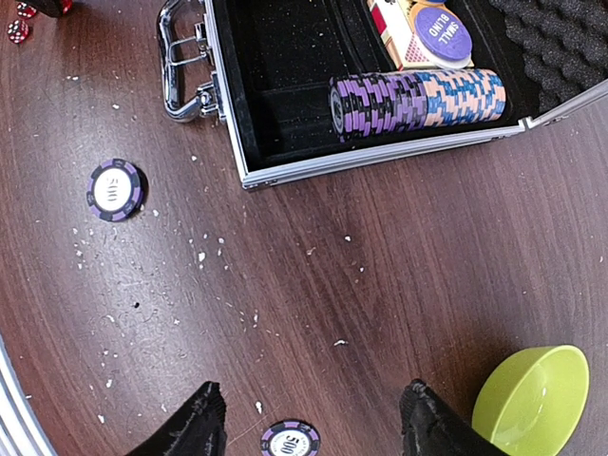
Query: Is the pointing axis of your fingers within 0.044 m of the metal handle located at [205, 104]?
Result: No.
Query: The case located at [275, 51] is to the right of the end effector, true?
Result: No.
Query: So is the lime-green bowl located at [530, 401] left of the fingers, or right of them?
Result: Pretty sure it's right.
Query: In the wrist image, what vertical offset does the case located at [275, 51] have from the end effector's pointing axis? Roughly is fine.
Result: Go 0.12 m up.
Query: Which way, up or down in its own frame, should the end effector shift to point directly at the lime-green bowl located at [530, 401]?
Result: It's down in the gripper's frame.
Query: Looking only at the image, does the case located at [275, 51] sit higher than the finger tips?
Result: Yes.
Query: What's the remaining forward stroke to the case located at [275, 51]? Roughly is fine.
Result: 0.17 m more.
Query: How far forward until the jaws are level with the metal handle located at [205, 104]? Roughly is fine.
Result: Close to 0.12 m.
